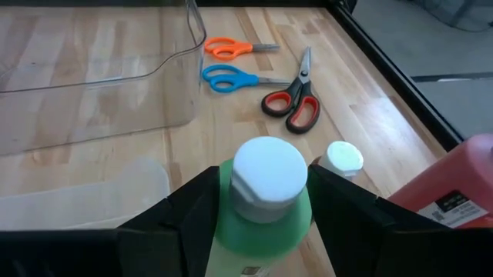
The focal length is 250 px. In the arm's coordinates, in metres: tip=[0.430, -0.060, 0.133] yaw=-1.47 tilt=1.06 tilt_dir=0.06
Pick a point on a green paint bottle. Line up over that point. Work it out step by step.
Green paint bottle: pixel (265, 226)
Where the gripper would land: (269, 180)
Gap right in the picture ≈ -0.002 m
Gap up in the picture ≈ -0.019 m
Picture right, in the arm's axes = (cos(yaw), sin(yaw)) = (cos(-1.47), sin(-1.47)) = (0.101, -0.995)
Picture up, in the arm's axes = (-sin(yaw), cos(yaw)) = (0.995, 0.101)
Move = gap right * picture right + gap up * picture up = -0.002 * (0.101, -0.995) + (-0.019) * (0.995, 0.101) = (-0.019, 0.000) m
Target = tip + move = (0.430, -0.060) + (-0.019, 0.000) = (0.411, -0.060) m
Length of the move = sqrt((-0.019)^2 + 0.000^2) = 0.019 m
Lined up to begin with (within 0.02 m)? 0.019 < 0.02, so yes
